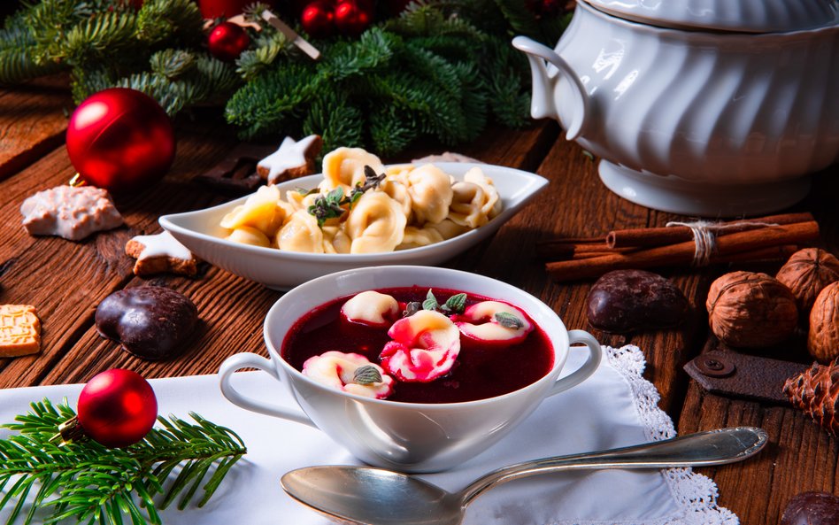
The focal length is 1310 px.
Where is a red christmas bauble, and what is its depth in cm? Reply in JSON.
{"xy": [120, 140], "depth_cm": 80.3}
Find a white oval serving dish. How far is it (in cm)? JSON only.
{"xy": [329, 263], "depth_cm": 68.1}
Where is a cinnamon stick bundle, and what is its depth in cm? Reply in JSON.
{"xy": [687, 252], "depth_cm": 72.7}
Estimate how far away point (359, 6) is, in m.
0.903
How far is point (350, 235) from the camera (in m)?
0.702
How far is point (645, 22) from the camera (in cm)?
74.1
